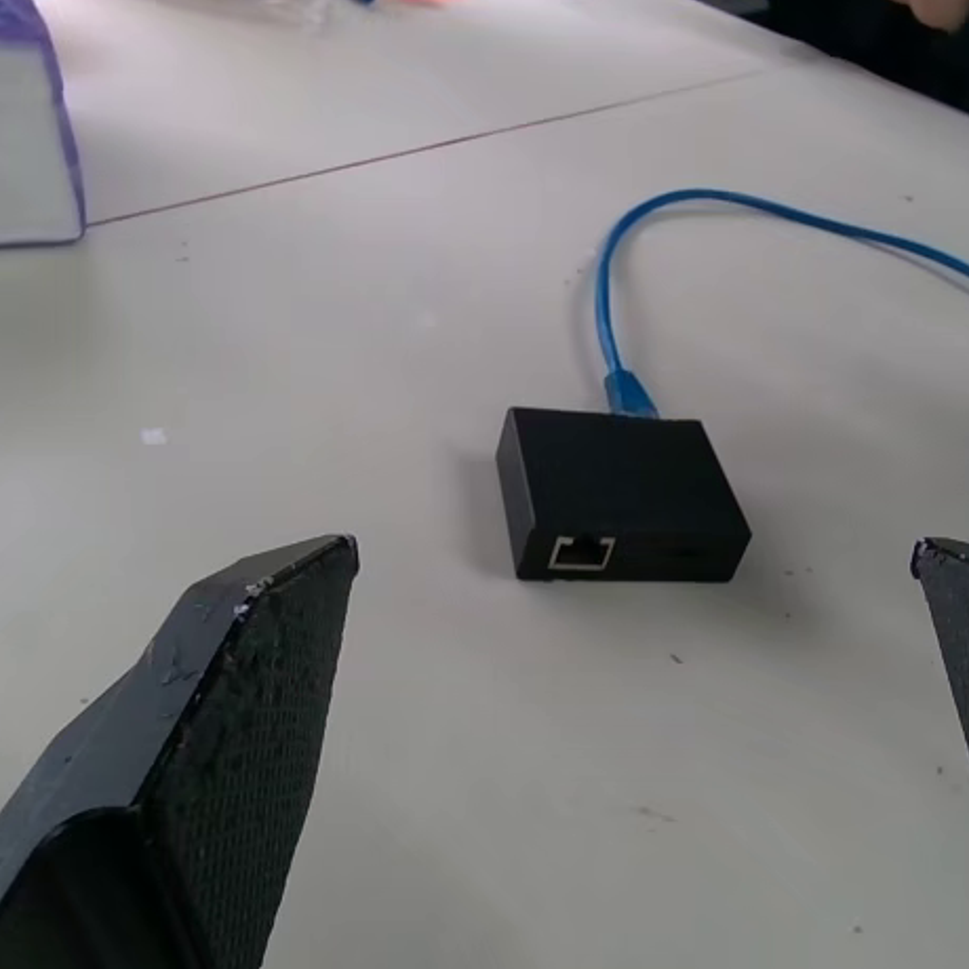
[request] Where along the depth axis is the small black box located at (614, 496), counting from the camera?
[reply] Around 7.0 inches.
[request] From this photo, how wide is the small black box located at (614, 496)?
[reply] Around 2.0 inches.
